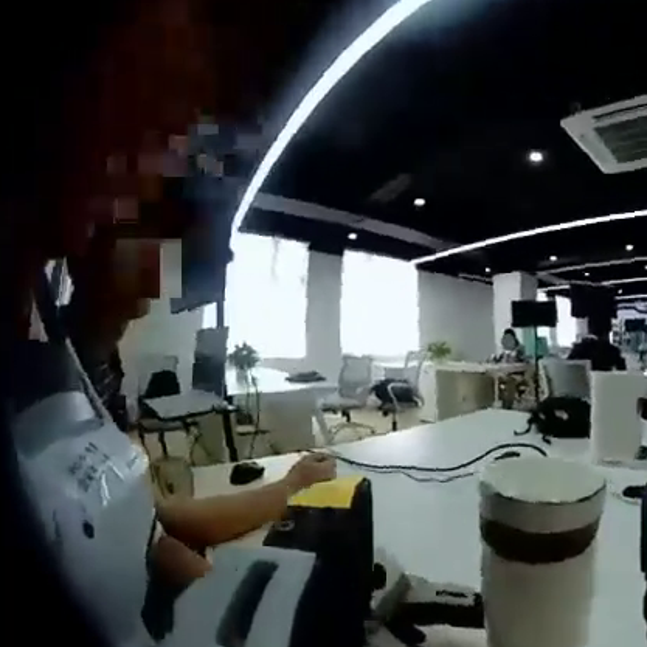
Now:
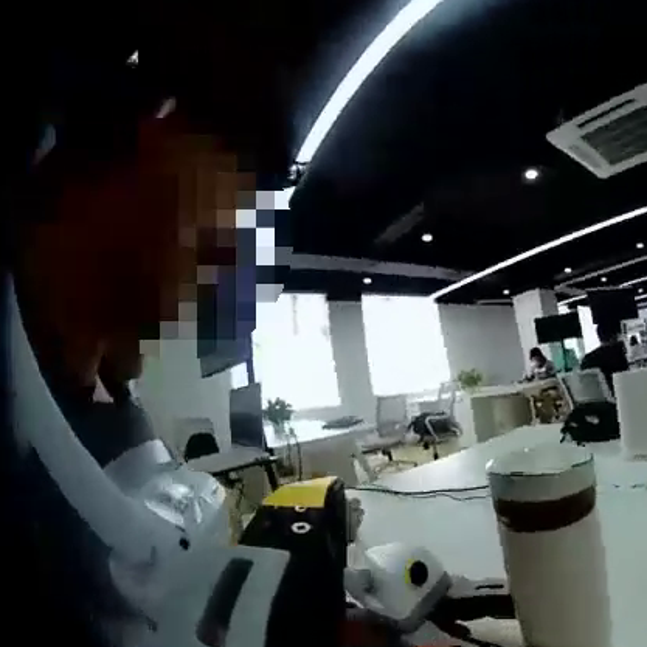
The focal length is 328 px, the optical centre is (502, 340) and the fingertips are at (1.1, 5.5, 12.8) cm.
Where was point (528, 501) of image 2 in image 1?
[521, 530]
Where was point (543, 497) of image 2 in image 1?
[539, 528]
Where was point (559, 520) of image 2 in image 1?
[552, 554]
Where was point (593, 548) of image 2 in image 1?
[582, 580]
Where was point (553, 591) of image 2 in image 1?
[534, 621]
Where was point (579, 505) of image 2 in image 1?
[577, 542]
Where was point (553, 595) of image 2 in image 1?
[533, 623]
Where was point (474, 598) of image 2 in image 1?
[433, 604]
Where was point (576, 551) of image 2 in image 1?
[565, 583]
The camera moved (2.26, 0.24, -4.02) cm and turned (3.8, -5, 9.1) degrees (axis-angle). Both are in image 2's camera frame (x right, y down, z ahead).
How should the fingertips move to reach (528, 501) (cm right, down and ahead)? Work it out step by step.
In image 1: (521, 530)
Lens distortion: too large to triangulate
Depth ≈ 15.2 cm
Right of the camera ≈ 1.3 cm
Down from the camera ≈ 8.2 cm
Offset = (right, down, depth) − fingertips = (1.3, 8.2, 15.2) − (1.1, 5.5, 12.8) = (0.2, 2.7, 2.4) cm
Between the fingers? no
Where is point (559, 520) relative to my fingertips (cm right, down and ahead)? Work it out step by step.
In image 1: (552, 554)
Lens distortion: too large to triangulate
Depth ≈ 14.9 cm
Right of the camera ≈ 2.9 cm
Down from the camera ≈ 9.3 cm
Offset = (right, down, depth) − fingertips = (2.9, 9.3, 14.9) − (1.1, 5.5, 12.8) = (1.8, 3.8, 2.1) cm
Between the fingers? no
